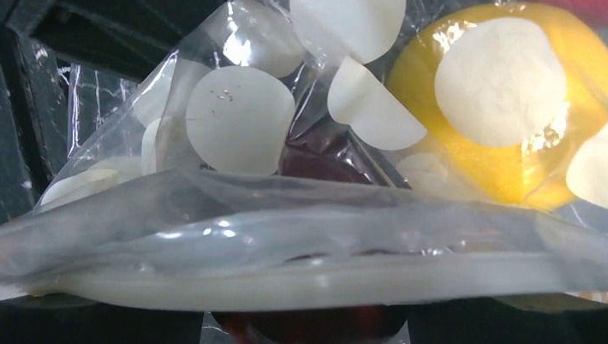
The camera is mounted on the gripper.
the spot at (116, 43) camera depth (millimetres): 112
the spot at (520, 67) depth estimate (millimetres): 97
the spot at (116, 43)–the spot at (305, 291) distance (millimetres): 93
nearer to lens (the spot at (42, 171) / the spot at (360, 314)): spot at (360, 314)
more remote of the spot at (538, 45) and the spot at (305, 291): spot at (538, 45)
